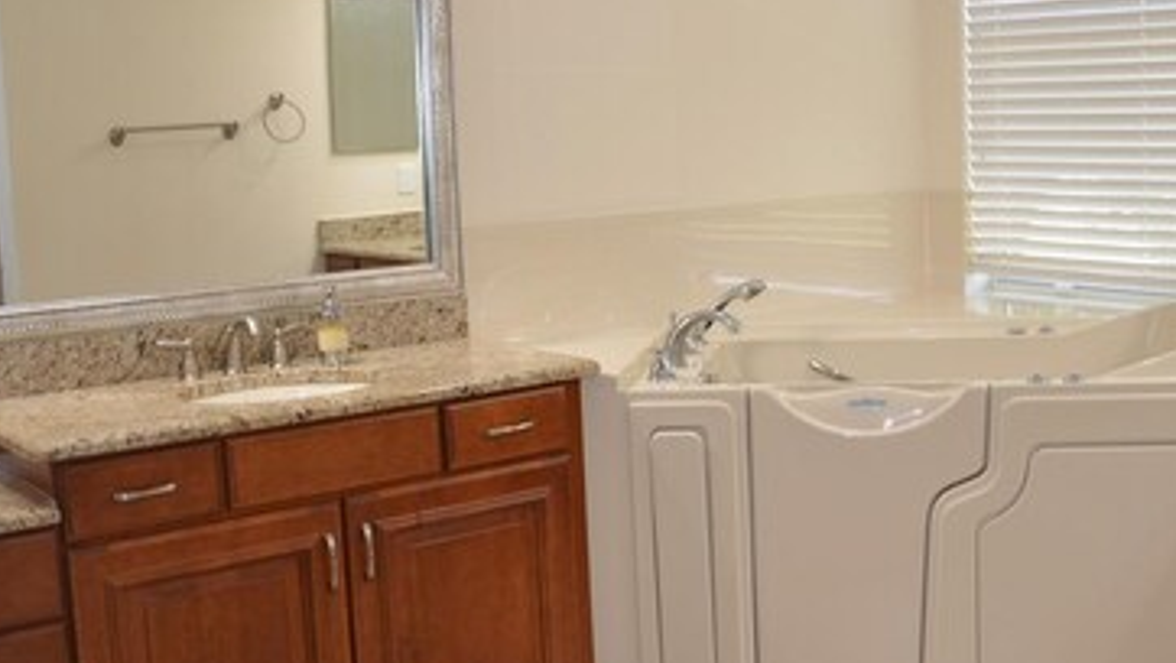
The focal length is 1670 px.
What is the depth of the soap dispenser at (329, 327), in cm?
334.0
